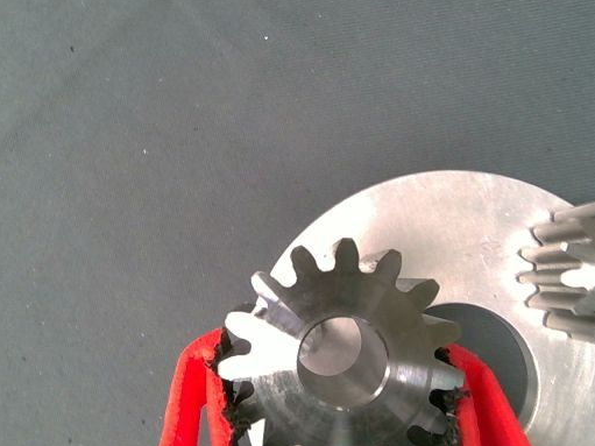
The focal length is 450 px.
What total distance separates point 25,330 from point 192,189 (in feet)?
0.246

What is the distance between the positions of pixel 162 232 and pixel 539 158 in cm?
13.0

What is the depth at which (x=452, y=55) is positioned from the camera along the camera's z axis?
15.9cm

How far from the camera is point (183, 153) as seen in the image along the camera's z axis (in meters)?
0.156

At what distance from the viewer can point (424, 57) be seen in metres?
0.159

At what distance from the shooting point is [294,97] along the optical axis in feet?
0.517

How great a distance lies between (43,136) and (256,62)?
0.079 metres

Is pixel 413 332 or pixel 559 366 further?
pixel 559 366

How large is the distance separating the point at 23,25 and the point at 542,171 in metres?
0.188

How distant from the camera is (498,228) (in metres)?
0.143

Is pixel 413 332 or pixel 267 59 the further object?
pixel 267 59

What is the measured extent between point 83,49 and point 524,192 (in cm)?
15.7

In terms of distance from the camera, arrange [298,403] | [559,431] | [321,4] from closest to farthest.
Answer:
[298,403] → [559,431] → [321,4]

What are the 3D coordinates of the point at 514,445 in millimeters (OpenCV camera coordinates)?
(33, 34, 67)

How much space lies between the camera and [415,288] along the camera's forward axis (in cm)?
8.2

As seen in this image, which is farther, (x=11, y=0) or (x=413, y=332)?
(x=11, y=0)

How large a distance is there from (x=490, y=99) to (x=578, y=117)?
3.0 centimetres

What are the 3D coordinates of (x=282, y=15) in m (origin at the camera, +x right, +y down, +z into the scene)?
(-0.005, -0.073, 0.161)

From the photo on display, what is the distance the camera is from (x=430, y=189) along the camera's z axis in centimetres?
14.5

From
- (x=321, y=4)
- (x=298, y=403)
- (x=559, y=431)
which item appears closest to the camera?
(x=298, y=403)

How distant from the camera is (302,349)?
78 millimetres

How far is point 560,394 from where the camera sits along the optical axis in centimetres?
13.8

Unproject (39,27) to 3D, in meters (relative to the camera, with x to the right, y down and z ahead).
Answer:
(-0.093, -0.070, 0.161)
